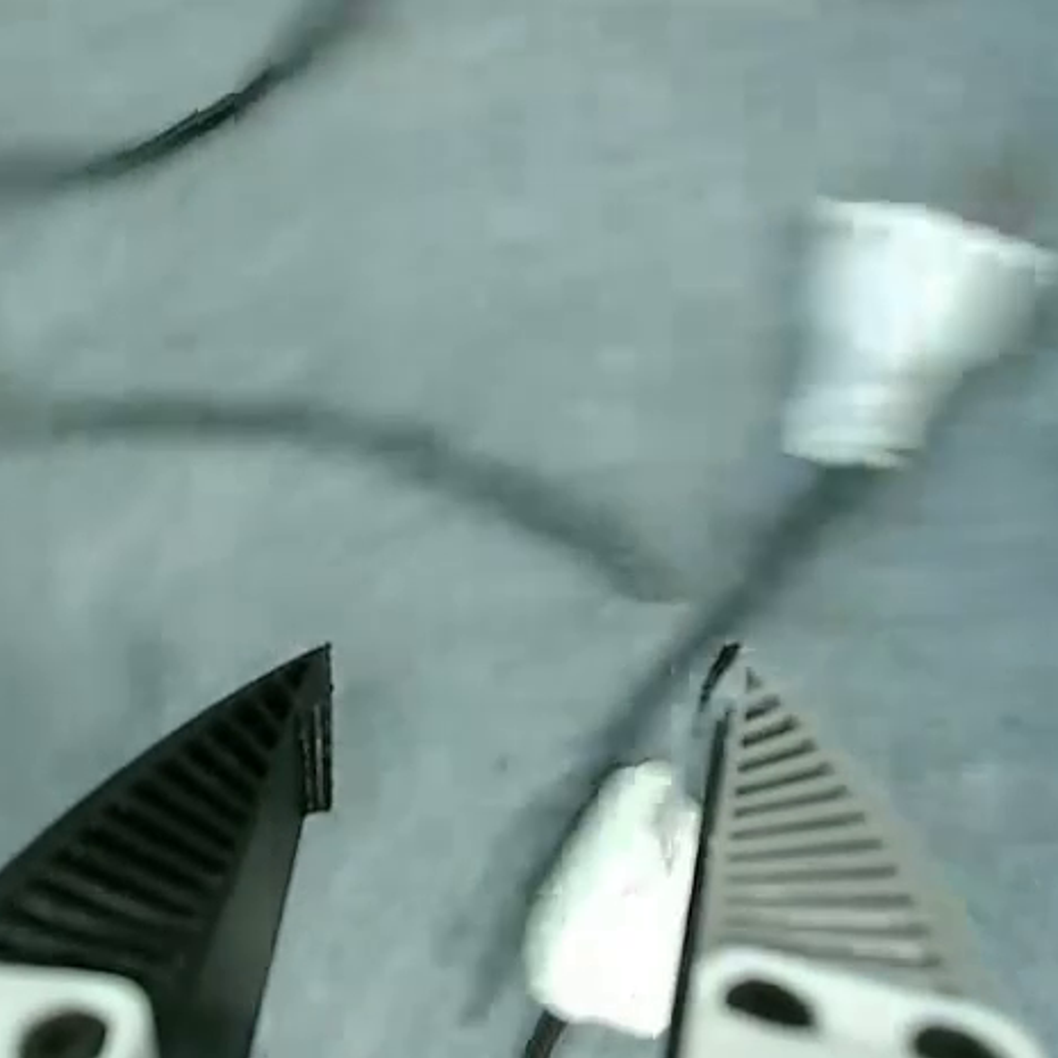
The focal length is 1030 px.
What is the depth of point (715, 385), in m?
0.166
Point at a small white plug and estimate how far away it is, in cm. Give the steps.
Position in the image: (617, 899)
Edges: (589, 1023), (632, 765)
Apparent size = √((632 - 589)² + (1023 - 765)²) = 262 px
Actual size ≈ 5.2 cm
Distance from the camera = focal length · actual size / apparent size = 1030 · 5.2 / 262 = 20.4 cm
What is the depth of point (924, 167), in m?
0.153
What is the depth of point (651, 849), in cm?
19.2
